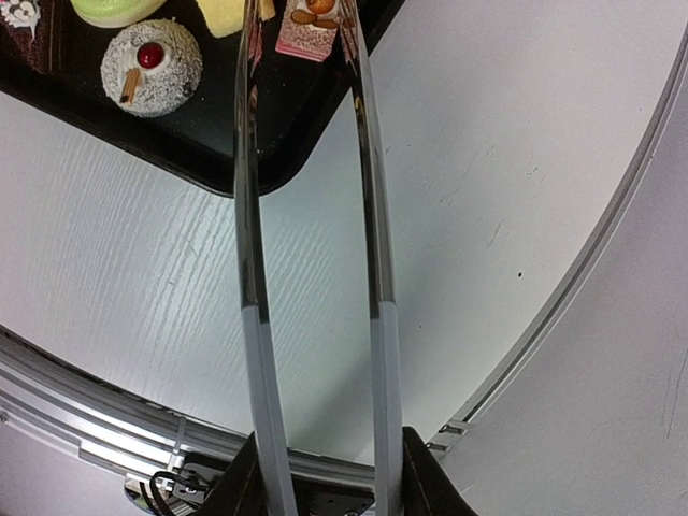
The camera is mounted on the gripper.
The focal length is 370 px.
Input: distance camera the small colourful cakes at <149, 65>
Output: 142 mm
Input: Can you see whether the pink-and-white slice at <307, 28> or the black rectangular tray at <183, 129> is farther from the camera?
Output: the black rectangular tray
Input: i need the depth for the spot at <324, 498>
Output: 330 mm
Input: How much distance separates the camera from the spot at <504, 444>?
Output: 316 mm
